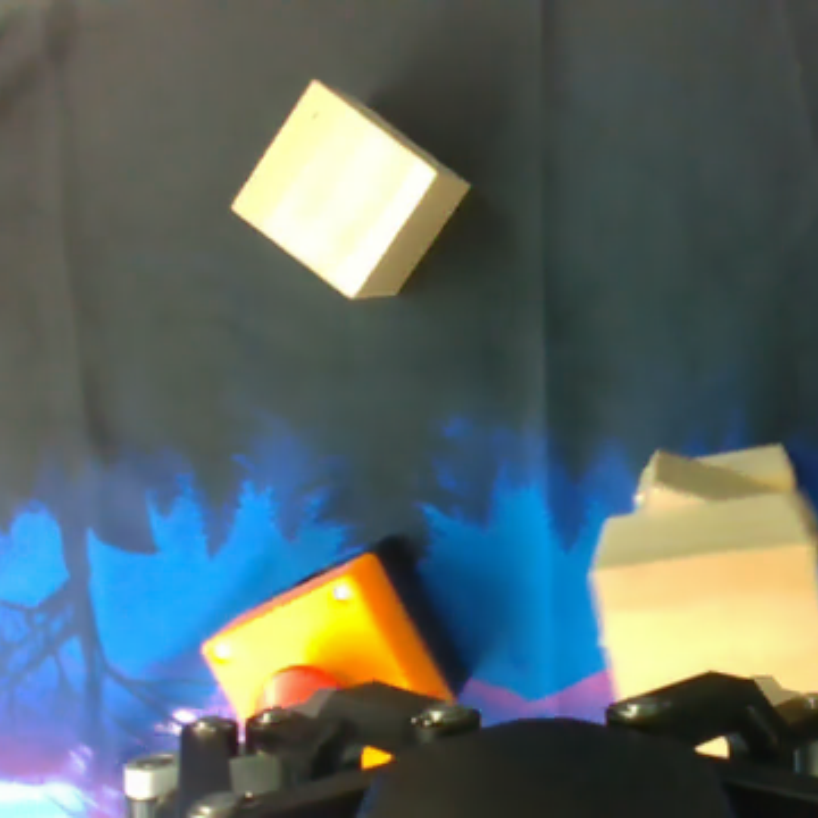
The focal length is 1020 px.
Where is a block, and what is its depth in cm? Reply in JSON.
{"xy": [351, 196], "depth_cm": 39.7}
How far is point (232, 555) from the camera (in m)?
0.486
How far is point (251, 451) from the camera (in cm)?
47.8
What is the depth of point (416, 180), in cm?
39.3
